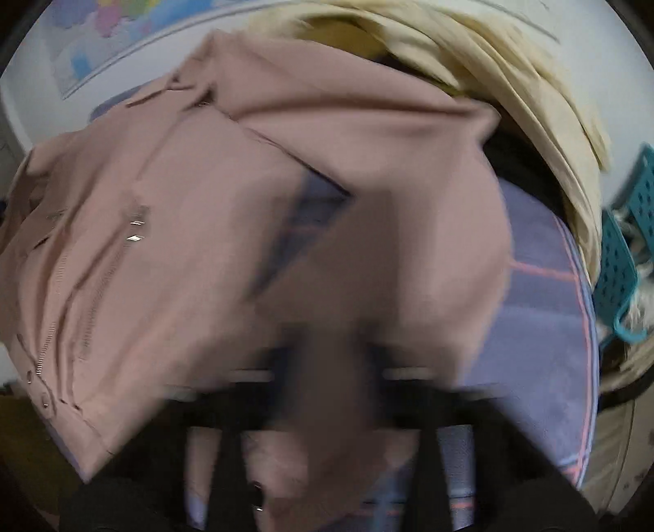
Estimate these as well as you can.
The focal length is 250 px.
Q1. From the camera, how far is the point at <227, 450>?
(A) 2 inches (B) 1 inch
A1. (A)

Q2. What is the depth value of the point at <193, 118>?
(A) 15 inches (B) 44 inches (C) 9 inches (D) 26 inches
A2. (C)

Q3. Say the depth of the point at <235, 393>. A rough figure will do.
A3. 3 inches

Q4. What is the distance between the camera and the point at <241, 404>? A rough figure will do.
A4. 3 inches

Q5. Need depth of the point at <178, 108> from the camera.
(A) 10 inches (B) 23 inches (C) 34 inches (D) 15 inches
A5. (A)

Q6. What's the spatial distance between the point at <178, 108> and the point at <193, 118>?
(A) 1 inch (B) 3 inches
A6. (B)

